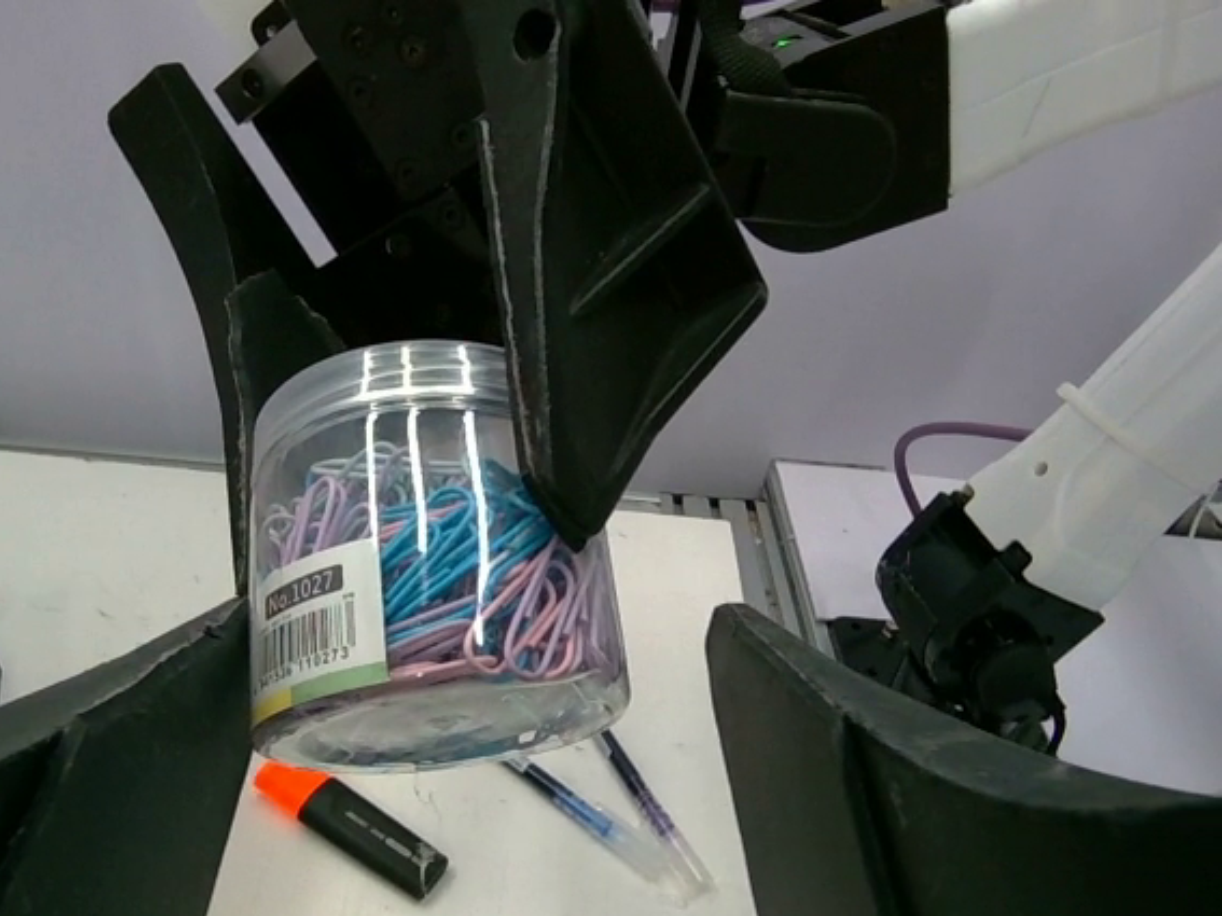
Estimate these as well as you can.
Operator: Can the hand, opened 1 inch, get around the jar seen at (429, 630)?
Robot: no
Operator: Grasp planning: width of the orange highlighter seen at (309, 796)?
Robot: about 0.9 inches
Operator: Ranking the jar seen at (429, 630) and the orange highlighter seen at (309, 796) by distance from the camera, which comes out farther?
Robot: the orange highlighter
